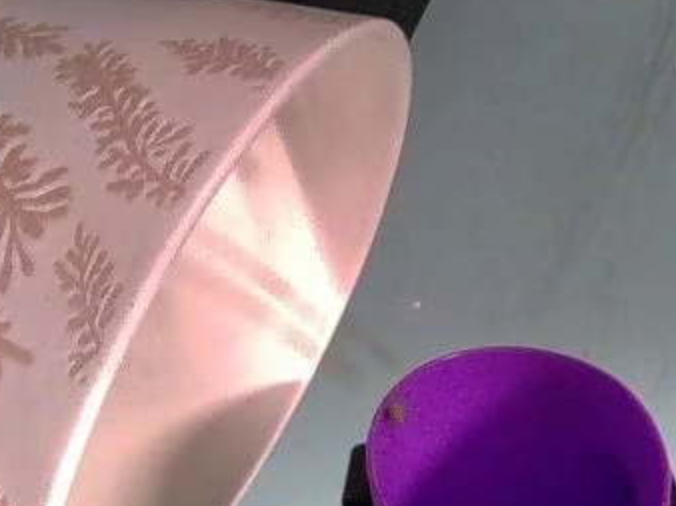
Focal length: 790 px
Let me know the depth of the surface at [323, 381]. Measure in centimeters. 76.0 cm.
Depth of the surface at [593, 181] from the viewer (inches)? 29.0 in.
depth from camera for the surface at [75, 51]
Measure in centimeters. 13.3 cm.
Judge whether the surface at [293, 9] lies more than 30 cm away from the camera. No.
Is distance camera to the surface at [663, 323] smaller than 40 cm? No.
